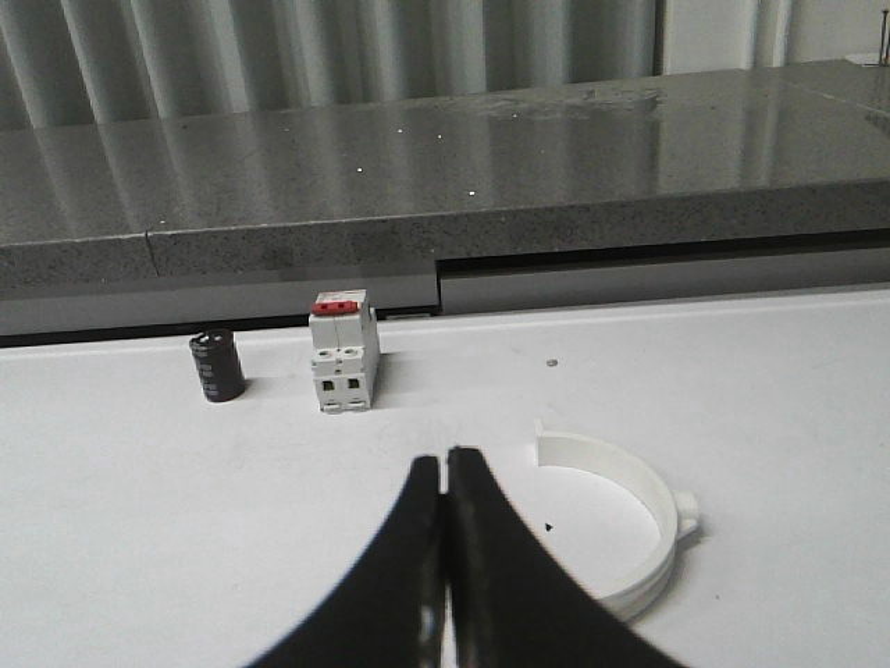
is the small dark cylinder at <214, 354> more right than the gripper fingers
no
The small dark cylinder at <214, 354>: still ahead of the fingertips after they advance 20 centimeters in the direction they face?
yes
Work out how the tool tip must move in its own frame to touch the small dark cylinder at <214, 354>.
left 16.4 centimeters, down 12.2 centimeters, forward 34.3 centimeters
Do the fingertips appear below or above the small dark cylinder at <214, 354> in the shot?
below
